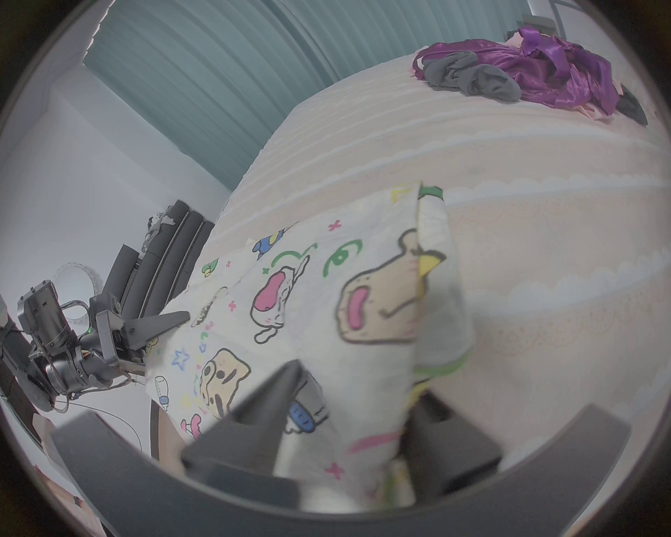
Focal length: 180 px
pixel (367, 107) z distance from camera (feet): 0.9
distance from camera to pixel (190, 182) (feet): 4.7
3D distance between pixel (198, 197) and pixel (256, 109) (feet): 3.4
